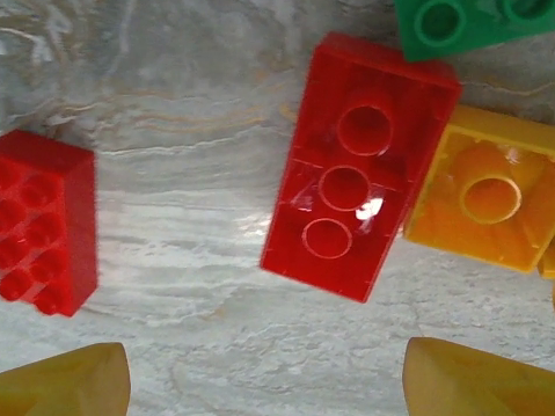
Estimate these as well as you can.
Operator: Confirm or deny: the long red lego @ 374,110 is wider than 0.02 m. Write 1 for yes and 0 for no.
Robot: 1
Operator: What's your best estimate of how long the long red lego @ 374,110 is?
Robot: 0.064 m.
